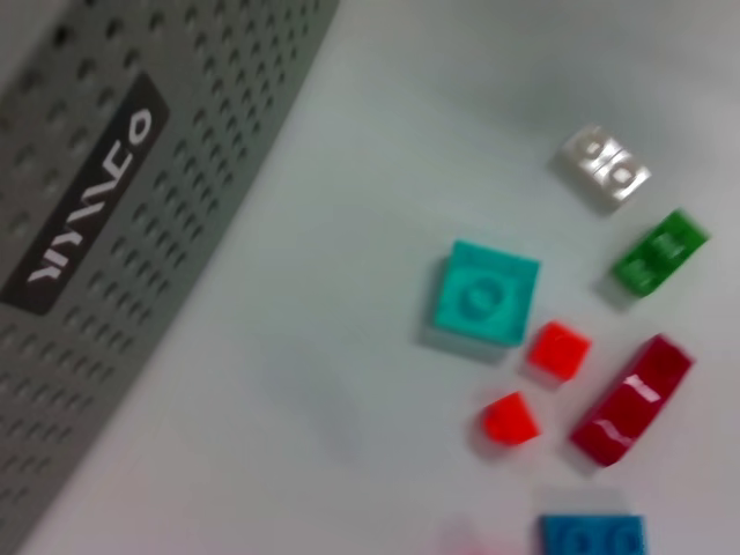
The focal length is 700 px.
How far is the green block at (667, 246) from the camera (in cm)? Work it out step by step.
Actual size ~ 3.4 cm
Edges: (624, 286), (694, 222)
Size in the image = sqrt((694 - 624)**2 + (286 - 222)**2) = 95 px
Distance from the camera = focal length * actual size / size in the image = 700 * 3.4 / 95 = 25.1 cm
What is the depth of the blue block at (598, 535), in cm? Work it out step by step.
Actual size ~ 3.2 cm
Edges: (542, 535), (643, 535)
Size in the image = 643 - 542 = 101 px
Distance from the camera = focal length * actual size / size in the image = 700 * 3.2 / 101 = 22.2 cm
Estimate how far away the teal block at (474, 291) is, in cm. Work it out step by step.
Actual size ~ 3.1 cm
Edges: (443, 283), (530, 305)
Size in the image = sqrt((530 - 443)**2 + (305 - 283)**2) = 90 px
Distance from the camera = focal length * actual size / size in the image = 700 * 3.1 / 90 = 24.1 cm
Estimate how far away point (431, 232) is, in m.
0.265
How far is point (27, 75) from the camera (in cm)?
12.0
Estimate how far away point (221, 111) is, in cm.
20.2
